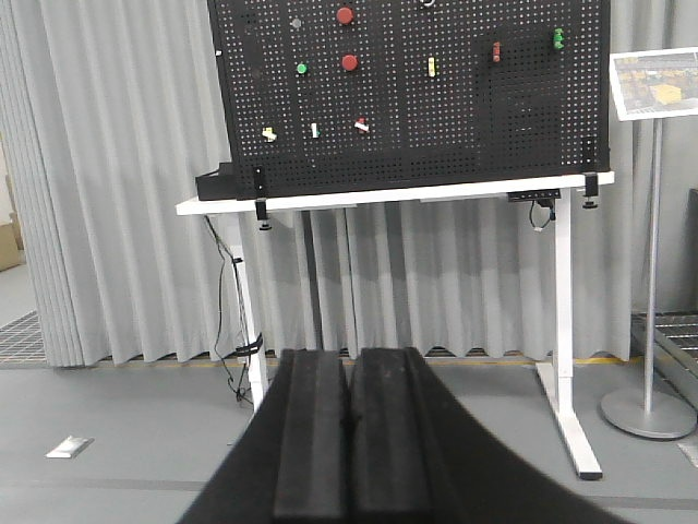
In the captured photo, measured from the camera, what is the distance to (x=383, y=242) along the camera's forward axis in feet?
7.176

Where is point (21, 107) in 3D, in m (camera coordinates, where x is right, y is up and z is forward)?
(-1.354, 0.573, 2.285)

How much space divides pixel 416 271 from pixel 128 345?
139.7 centimetres

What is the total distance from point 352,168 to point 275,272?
3.172 ft

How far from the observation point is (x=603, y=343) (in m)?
2.187

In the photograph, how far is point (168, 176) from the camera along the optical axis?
2316mm

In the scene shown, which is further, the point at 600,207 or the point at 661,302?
the point at 661,302

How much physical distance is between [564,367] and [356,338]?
852 millimetres

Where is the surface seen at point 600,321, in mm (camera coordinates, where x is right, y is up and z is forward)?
(1003, -303, 2163)

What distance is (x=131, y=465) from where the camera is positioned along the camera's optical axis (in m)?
1.766

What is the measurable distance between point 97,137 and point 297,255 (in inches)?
39.09

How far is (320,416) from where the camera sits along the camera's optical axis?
90 mm

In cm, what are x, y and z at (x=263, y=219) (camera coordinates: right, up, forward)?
(-23.0, 6.9, 149.3)

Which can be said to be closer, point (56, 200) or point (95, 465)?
point (95, 465)

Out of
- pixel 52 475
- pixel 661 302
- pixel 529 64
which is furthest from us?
pixel 661 302

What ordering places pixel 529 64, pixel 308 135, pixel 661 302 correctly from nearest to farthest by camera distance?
pixel 529 64
pixel 308 135
pixel 661 302

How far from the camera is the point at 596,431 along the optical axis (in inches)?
68.48

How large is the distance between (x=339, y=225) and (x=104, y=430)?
3.798 feet

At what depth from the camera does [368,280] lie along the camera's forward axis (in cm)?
225.6

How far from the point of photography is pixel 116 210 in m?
2.394

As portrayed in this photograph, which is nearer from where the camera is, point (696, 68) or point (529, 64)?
point (529, 64)

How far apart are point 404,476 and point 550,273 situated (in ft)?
7.232

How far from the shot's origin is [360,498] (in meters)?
0.075
